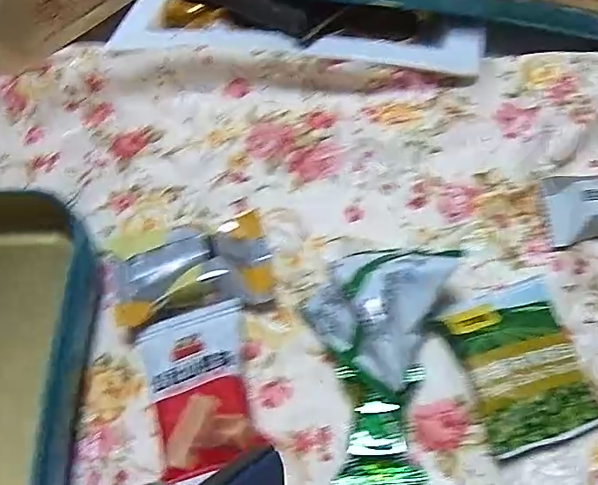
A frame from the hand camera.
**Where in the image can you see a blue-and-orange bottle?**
not visible

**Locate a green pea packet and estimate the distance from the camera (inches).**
(524, 378), 9.6 inches

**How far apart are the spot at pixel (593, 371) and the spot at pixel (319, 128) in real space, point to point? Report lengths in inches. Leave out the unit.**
7.5

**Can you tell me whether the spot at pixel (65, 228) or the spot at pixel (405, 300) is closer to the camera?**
spot at pixel (405, 300)

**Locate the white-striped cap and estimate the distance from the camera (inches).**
can't see any white-striped cap

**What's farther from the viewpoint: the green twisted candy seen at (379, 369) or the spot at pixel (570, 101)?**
spot at pixel (570, 101)

